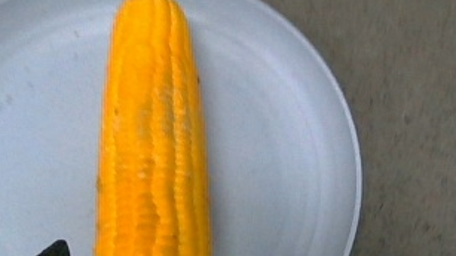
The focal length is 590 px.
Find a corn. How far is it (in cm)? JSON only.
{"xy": [152, 249], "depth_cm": 23.5}
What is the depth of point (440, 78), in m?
0.35
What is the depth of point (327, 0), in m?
0.37
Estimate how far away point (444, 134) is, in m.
0.34
